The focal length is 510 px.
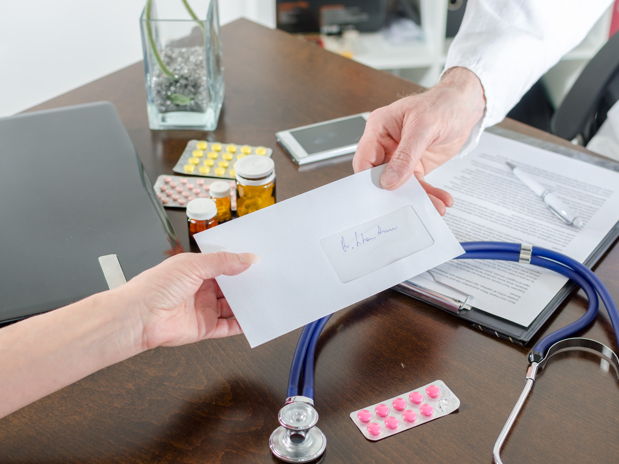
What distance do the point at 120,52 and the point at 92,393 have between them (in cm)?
179

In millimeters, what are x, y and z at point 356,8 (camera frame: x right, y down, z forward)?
(189, -898, 2048)

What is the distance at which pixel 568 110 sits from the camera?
1.21m

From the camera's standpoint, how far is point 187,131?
0.94 metres

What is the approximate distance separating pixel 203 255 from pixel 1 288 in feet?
0.79

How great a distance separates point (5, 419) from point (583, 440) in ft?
1.82

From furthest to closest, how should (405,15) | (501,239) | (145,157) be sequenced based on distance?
(405,15) > (145,157) > (501,239)

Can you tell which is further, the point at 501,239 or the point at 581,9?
the point at 581,9

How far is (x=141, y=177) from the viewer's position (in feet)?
2.35

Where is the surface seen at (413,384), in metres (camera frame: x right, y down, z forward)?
(0.11, 0.16, 0.53)

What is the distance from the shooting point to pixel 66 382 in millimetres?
476

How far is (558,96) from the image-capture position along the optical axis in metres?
2.32

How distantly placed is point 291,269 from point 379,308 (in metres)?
0.14

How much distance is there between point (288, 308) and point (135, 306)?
0.49 feet

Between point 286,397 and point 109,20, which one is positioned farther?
point 109,20

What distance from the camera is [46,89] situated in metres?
1.84

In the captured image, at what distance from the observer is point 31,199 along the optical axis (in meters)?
0.67

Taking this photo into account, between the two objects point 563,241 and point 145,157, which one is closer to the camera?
point 563,241

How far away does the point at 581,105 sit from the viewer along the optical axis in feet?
3.92

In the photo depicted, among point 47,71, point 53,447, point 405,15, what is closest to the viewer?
point 53,447

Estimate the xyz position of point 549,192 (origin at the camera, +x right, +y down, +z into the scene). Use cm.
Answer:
(37, -6, 79)

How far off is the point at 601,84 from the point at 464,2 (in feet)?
3.40

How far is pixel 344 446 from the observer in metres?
0.48
